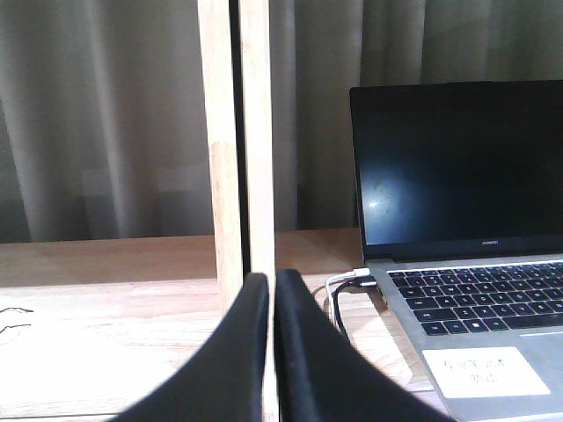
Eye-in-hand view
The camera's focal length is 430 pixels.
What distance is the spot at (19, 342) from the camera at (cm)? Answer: About 40.2 cm.
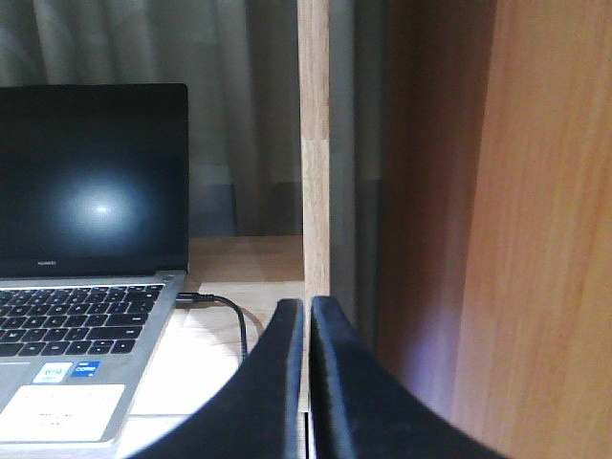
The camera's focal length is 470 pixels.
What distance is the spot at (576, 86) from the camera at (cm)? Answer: About 27.3 cm.
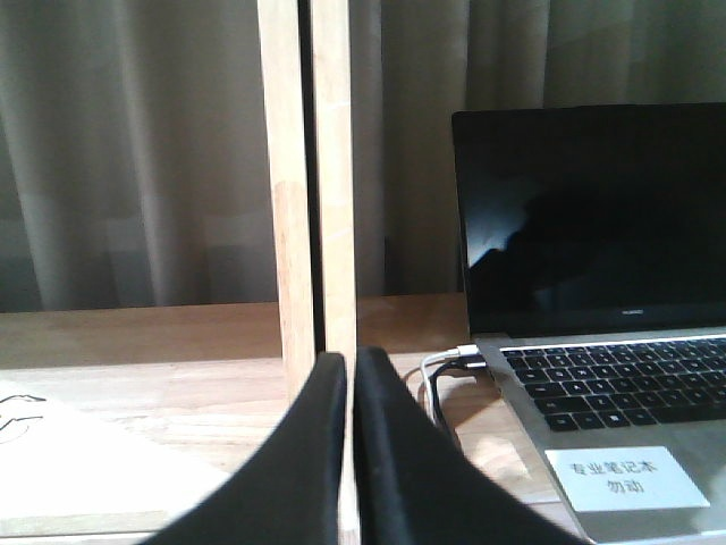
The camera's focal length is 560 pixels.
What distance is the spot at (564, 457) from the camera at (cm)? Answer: About 35.5 cm.
